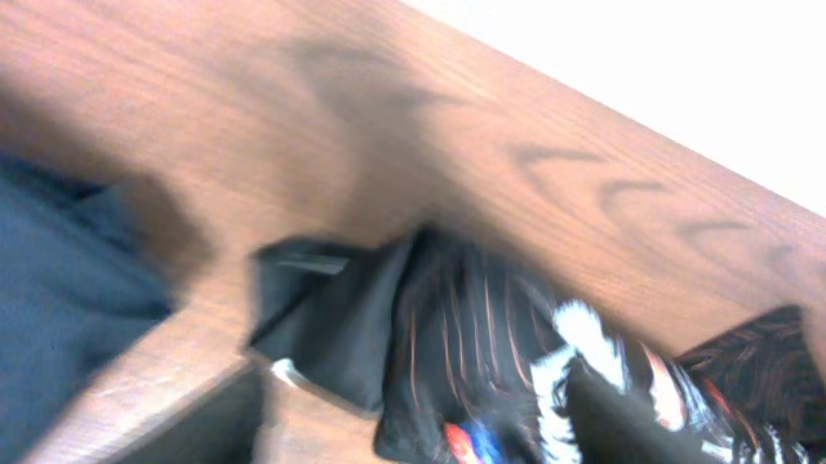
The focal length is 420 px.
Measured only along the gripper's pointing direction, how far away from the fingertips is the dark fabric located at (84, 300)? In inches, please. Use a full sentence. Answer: The forward offset of the dark fabric located at (84, 300) from the gripper's fingertips along the gripper's axis is 2.8 inches.
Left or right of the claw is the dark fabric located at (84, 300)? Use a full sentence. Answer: In this image, the dark fabric located at (84, 300) sits on the gripper's left.
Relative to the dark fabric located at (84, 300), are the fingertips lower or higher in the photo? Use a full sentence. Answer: The fingertips are lower in the photo.
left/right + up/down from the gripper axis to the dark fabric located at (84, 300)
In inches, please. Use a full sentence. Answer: In the tool frame, pointing the fingers straight at the dark fabric located at (84, 300) calls for a shift of 5.4 inches to the left and 1.1 inches down.
